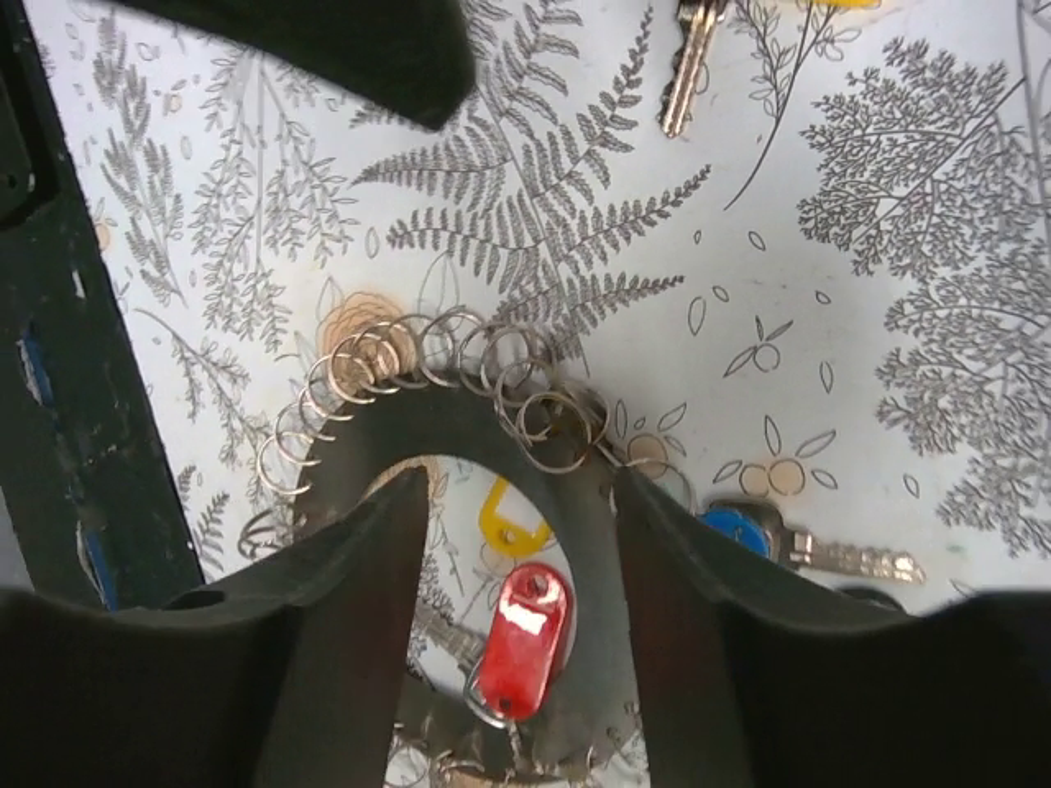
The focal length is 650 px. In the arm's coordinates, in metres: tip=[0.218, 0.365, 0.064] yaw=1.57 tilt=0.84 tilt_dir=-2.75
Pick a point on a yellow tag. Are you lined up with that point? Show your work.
Yellow tag: pixel (513, 540)
Spot straight below the gripper: (574, 455)
Gap right in the image ≈ -0.023 m
Gap up in the image ≈ -0.030 m
Image right, in the arm's axes = (cos(yaw), sin(yaw)) = (cos(1.57), sin(1.57)) = (0.001, 1.000)
Image up, in the arm's axes = (-sin(yaw), cos(yaw)) = (-1.000, 0.001)
Move = gap right × image right + gap up × image up = -0.023 × (0.001, 1.000) + (-0.030) × (-1.000, 0.001) = (0.030, -0.023) m
Goal = tip + move = (0.218, 0.365) + (0.030, -0.023) = (0.248, 0.342) m
Length of the move = √(0.030² + (-0.023)²) = 0.038 m
Lined up (within 0.02 m)? 0.038 ≥ 0.02, so no
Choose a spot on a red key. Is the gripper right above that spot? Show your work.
Red key: pixel (523, 657)
Spot straight below the gripper: (574, 455)
Gap right in the image ≈ -0.017 m
Gap up in the image ≈ -0.064 m
Image right, in the arm's axes = (cos(yaw), sin(yaw)) = (cos(1.57), sin(1.57)) = (0.001, 1.000)
Image up, in the arm's axes = (-sin(yaw), cos(yaw)) = (-1.000, 0.001)
Move = gap right × image right + gap up × image up = -0.017 × (0.001, 1.000) + (-0.064) × (-1.000, 0.001) = (0.064, -0.017) m
Goal = tip + move = (0.218, 0.365) + (0.064, -0.017) = (0.282, 0.348) m
Length of the move = √(0.064² + (-0.017)²) = 0.066 m
Lined up (within 0.02 m)? 0.066 ≥ 0.02, so no
